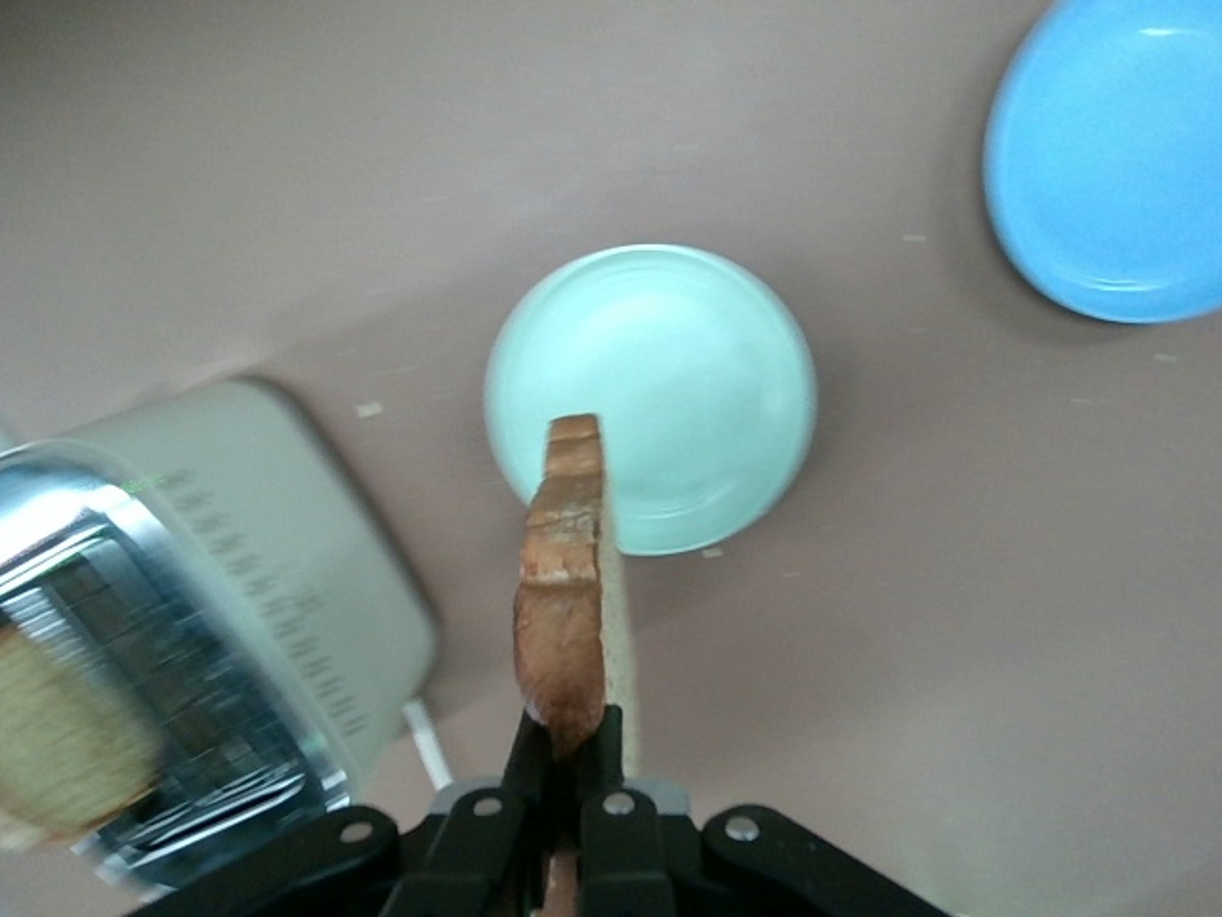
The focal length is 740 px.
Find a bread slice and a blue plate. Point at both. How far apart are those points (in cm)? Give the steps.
Bread slice: at (569, 606), depth ≈ 13.8 cm
Blue plate: at (1104, 125), depth ≈ 41.4 cm
Difference across the image ≈ 35.8 cm
Depth difference = 41.4 - 13.8 = 27.6 cm
Straight-line distance = √(difference across the image² + depth difference²) = √(35.8² + 27.6²) = 45.2 cm
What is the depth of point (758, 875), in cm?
9.9
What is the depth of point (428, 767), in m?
0.58
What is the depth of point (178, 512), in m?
0.35
